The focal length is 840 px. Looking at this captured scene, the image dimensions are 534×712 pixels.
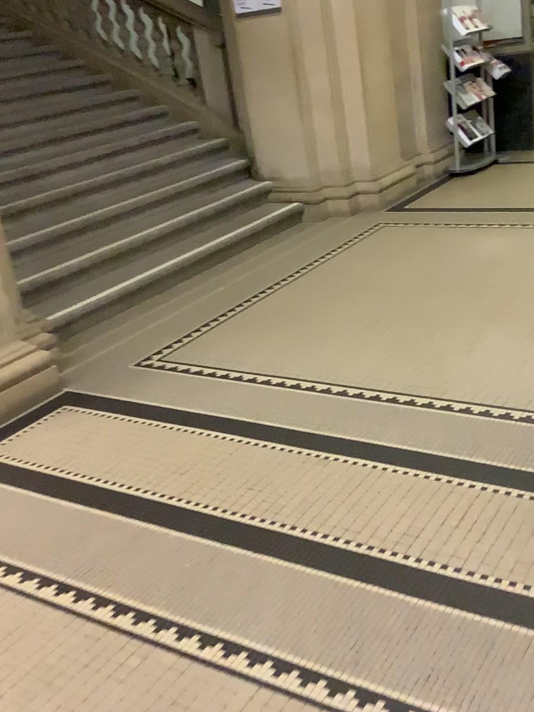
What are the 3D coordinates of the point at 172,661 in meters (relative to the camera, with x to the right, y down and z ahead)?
(-0.24, 0.79, 2.27)

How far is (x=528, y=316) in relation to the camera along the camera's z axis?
403cm

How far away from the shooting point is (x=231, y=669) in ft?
7.22

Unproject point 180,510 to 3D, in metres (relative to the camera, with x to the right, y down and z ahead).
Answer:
(-0.30, 0.53, 2.95)

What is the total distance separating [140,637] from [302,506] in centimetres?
72

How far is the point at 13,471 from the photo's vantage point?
339cm

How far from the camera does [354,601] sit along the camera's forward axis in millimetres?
2355

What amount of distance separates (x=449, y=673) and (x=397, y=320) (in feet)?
7.88

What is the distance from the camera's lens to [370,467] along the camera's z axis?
3026mm

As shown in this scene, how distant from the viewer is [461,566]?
2.42m

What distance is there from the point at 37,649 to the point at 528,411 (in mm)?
1898

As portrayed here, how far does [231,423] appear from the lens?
3551 millimetres

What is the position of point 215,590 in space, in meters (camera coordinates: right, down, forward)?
(-0.15, 0.68, 2.51)

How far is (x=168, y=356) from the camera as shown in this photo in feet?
14.2

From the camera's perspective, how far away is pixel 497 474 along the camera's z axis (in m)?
2.82
